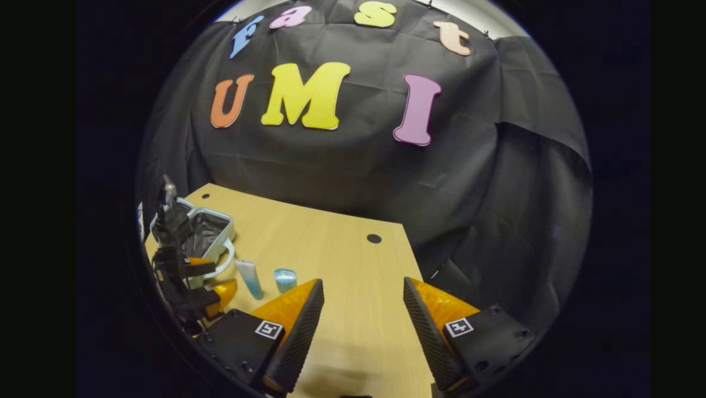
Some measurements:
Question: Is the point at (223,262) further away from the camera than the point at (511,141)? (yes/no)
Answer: no

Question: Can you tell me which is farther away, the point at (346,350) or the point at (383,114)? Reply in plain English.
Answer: Looks like the point at (383,114).

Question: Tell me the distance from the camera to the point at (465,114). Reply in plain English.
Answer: I'd estimate 693 mm.

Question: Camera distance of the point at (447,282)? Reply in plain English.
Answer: It's about 929 mm away.

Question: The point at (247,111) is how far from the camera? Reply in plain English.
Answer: Looks like 715 mm.

